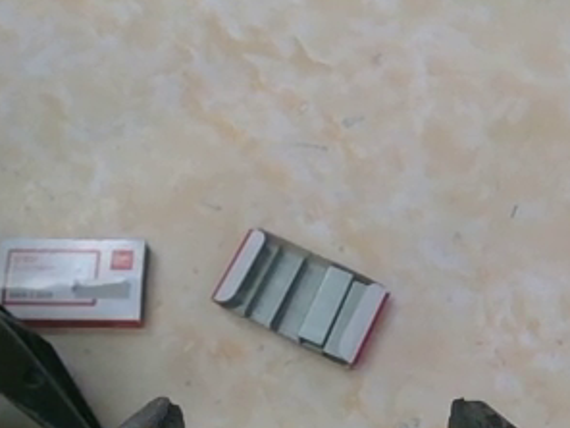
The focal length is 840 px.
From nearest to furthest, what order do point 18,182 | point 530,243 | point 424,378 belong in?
point 424,378 < point 530,243 < point 18,182

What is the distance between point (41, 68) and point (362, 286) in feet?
0.66

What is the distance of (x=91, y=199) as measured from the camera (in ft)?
1.35

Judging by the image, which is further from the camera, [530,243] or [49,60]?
[49,60]

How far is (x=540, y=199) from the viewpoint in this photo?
40.0 cm

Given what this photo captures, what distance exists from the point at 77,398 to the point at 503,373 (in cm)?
18.6

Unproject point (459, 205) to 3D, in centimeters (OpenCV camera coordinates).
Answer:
(8.4, -0.4, 40.0)

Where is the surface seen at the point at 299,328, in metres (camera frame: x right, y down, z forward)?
(0.007, 0.052, 0.373)

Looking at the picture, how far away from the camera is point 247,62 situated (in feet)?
1.43

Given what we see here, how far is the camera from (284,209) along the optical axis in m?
0.40

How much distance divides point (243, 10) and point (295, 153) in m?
0.09

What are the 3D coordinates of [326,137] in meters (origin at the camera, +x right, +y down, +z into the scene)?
(0.021, -0.037, 0.418)

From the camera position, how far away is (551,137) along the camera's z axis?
0.41m

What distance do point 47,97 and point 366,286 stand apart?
0.621 ft

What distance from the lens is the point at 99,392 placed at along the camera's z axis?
14.67 inches

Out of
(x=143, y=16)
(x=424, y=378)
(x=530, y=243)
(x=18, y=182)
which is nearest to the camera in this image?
(x=424, y=378)

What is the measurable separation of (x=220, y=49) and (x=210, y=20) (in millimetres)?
18

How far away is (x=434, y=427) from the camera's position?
14.12 inches

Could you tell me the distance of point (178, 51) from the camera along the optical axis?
0.44 meters

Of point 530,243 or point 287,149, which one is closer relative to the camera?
point 530,243

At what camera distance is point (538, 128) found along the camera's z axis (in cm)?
41.5

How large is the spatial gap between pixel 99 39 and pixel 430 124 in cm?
17.6
